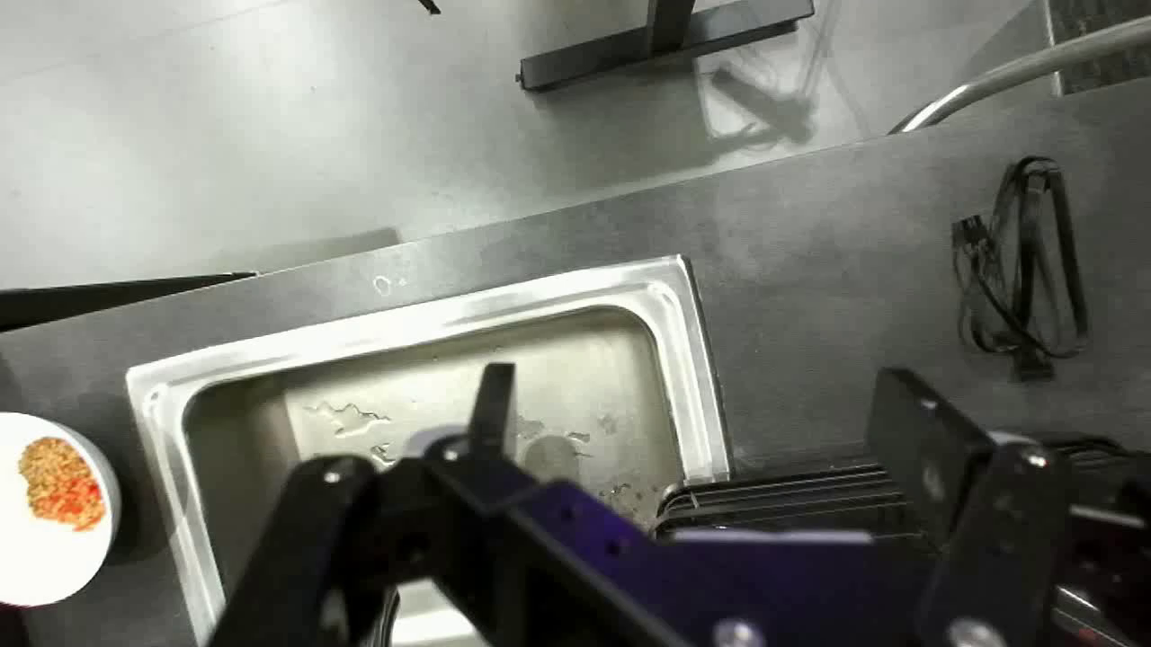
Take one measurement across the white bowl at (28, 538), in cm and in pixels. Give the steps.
Real span ≈ 17.9 cm
Edge pixels: (60, 424), (60, 600)
Apparent span = 600 - 424 = 176 px
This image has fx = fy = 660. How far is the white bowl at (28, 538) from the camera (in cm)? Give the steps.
Depth = focal length × real span / apparent span = 660 × 17.9 / 176 = 67.1 cm
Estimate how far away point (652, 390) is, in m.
0.71
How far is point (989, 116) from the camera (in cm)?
54.8
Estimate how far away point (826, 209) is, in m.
0.57
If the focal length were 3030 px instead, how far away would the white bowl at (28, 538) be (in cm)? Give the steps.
Depth = focal length × real span / apparent span = 3030 × 17.9 / 176 = 308.2 cm
